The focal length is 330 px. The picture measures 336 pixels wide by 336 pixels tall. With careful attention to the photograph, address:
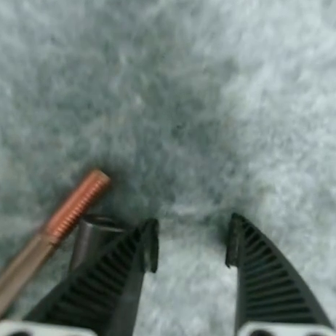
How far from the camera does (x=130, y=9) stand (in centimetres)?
12.6

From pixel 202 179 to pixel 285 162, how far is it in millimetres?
33

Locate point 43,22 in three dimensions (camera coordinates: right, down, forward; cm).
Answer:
(-4.7, -5.6, 12.8)

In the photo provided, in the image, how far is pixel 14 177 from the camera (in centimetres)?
13.2

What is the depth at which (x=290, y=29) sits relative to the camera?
4.85 inches

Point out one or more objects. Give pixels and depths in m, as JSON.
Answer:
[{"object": "dark sleeve", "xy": [89, 239], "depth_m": 0.117}]

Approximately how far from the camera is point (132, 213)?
0.428 ft

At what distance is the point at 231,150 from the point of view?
12.7 centimetres

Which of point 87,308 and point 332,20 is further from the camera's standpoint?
point 332,20

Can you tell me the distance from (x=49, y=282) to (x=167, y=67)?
97 mm

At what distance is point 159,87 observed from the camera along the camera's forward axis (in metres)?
0.127

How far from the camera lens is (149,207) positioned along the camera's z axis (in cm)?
13.0

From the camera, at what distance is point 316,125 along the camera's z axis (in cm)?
12.5

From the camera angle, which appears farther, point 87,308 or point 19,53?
point 19,53

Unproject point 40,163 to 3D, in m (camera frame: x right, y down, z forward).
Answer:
(-0.050, -0.002, 0.131)

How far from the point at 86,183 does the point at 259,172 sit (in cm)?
6.6

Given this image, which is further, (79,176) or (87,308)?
(79,176)

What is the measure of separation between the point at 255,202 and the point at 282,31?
0.066 metres
